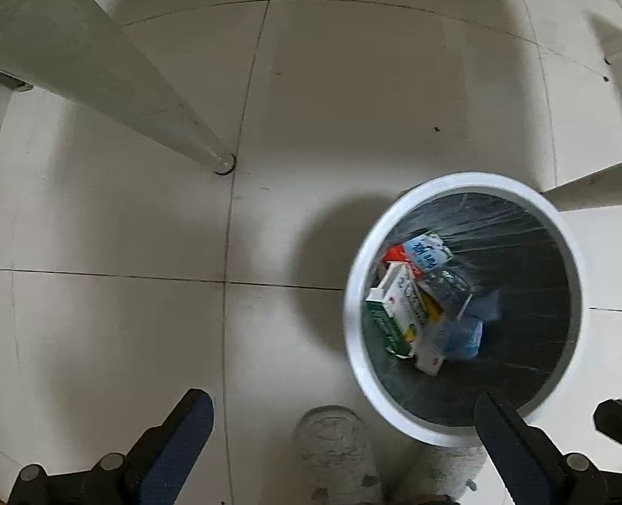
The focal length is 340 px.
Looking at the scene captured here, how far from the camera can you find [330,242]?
54.6 centimetres

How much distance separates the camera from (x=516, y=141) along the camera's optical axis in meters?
0.552

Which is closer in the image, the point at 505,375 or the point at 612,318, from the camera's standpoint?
the point at 505,375

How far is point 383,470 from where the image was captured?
0.524 m

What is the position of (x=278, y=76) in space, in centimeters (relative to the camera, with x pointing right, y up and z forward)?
(-6.7, 33.3, 56.3)

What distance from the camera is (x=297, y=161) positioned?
55.4 centimetres

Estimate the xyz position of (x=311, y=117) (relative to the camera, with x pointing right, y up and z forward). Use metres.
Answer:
(-0.003, 0.242, 0.558)

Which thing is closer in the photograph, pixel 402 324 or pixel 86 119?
pixel 402 324

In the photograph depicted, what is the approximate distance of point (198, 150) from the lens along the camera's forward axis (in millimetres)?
421

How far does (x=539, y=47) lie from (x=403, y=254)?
696 mm

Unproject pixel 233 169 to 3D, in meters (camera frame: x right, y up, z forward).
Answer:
(-0.135, 0.145, 0.551)

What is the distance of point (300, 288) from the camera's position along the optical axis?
0.543m

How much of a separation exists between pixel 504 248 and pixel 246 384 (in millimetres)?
459

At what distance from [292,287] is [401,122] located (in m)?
0.353

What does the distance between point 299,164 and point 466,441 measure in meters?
0.475

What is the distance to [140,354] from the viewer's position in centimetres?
54.2

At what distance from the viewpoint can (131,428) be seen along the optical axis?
1.761 feet

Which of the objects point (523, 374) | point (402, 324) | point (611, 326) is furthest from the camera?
point (611, 326)

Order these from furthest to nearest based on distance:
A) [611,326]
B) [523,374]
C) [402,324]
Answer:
1. [611,326]
2. [402,324]
3. [523,374]

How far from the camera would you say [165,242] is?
549 millimetres

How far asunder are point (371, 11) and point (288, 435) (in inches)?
34.25

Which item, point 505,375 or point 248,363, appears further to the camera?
point 248,363

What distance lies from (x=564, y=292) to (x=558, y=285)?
0.42 inches
